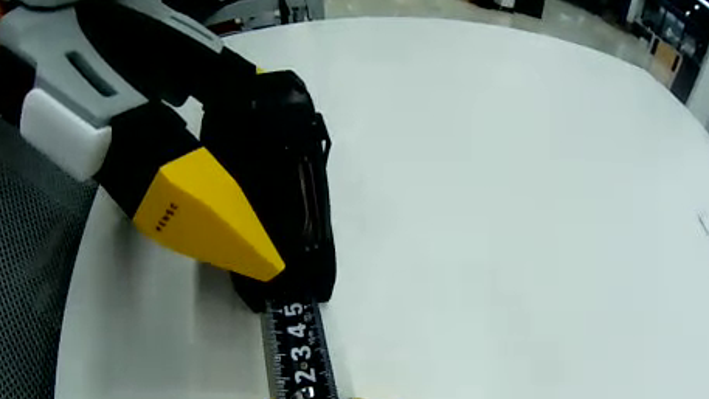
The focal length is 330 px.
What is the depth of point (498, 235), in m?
0.17
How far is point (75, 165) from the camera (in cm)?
7.5
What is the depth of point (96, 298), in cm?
16.3
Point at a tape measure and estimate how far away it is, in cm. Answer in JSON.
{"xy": [298, 359], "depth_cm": 12.2}
